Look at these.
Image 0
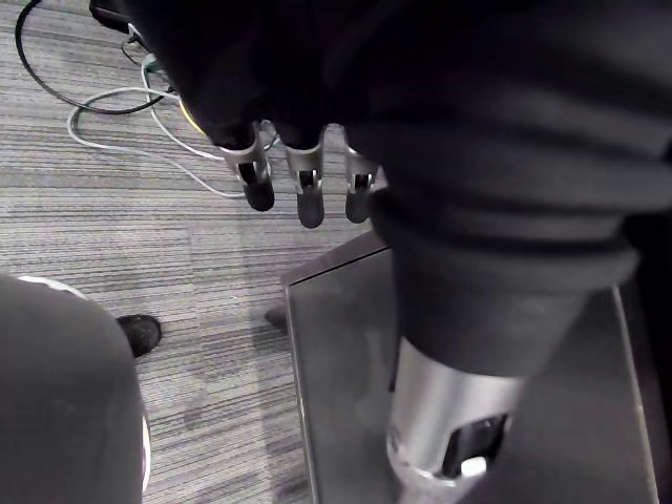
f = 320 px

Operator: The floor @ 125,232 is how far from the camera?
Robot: around 52 centimeters
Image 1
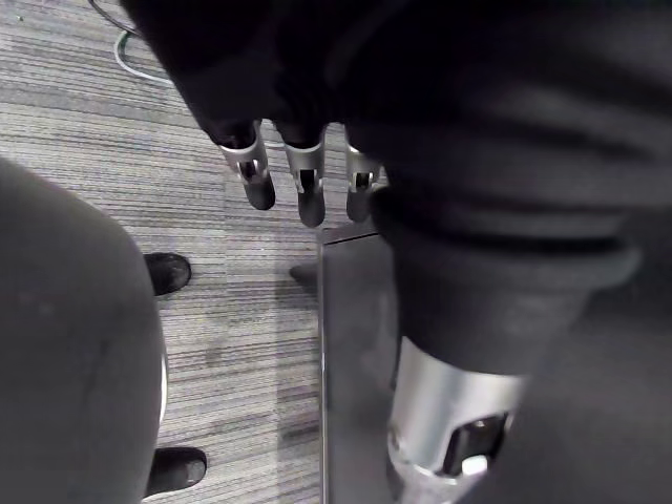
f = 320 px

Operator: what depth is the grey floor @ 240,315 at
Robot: around 55 centimeters
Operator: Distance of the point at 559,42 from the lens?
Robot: around 4 centimeters
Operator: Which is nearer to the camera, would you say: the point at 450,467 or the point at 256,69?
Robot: the point at 256,69
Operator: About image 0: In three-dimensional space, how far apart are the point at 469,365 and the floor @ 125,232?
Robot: around 60 centimeters
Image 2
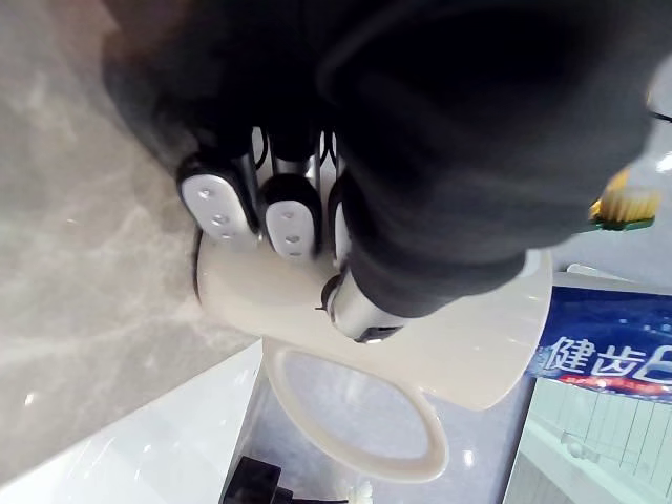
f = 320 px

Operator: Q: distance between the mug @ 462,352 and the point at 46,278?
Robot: around 14 centimeters
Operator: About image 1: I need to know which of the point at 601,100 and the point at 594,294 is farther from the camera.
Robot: the point at 594,294
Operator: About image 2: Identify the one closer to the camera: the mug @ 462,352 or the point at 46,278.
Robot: the point at 46,278
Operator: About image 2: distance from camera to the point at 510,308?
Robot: around 13 centimeters
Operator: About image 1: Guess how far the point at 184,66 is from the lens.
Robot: around 6 centimeters
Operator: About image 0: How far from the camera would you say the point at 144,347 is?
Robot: around 48 centimeters
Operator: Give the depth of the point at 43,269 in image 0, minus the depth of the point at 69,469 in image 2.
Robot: 26 centimeters
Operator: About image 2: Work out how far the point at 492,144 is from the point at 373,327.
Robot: around 7 centimeters
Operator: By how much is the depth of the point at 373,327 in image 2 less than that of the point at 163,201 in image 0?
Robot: 45 centimeters
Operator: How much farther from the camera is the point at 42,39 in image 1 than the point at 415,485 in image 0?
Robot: 38 centimeters
